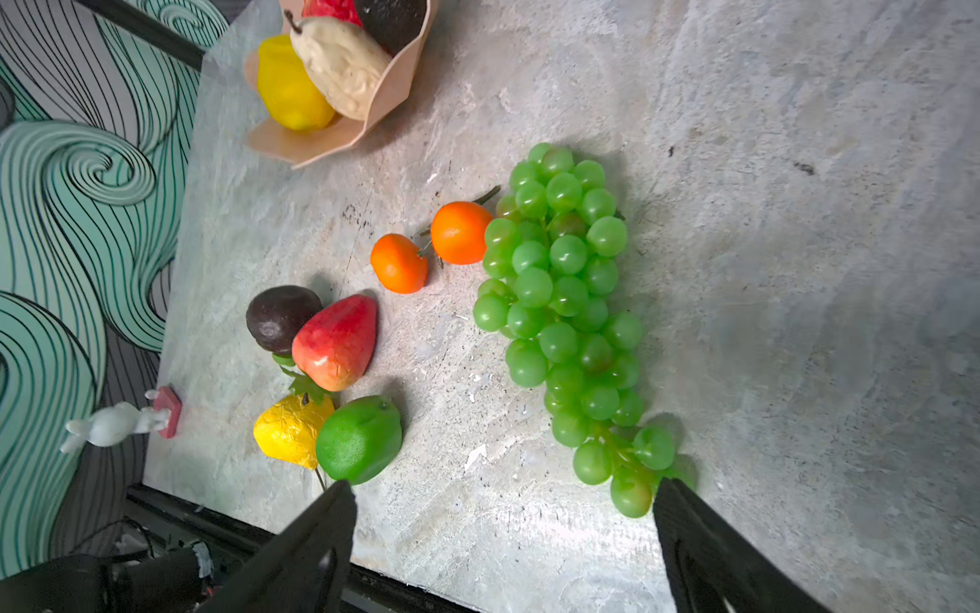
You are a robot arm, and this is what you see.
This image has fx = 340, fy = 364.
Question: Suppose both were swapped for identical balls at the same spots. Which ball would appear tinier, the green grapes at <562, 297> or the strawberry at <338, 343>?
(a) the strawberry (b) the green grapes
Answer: a

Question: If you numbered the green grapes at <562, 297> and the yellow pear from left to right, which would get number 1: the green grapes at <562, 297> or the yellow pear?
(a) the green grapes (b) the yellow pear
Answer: b

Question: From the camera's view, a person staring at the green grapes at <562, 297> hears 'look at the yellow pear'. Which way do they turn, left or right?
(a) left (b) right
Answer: a

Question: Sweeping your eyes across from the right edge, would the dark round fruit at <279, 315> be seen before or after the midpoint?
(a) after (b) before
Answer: a

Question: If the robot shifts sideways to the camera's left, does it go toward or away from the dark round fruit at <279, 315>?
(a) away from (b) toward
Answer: b

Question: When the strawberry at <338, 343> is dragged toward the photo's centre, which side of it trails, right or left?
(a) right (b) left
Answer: b

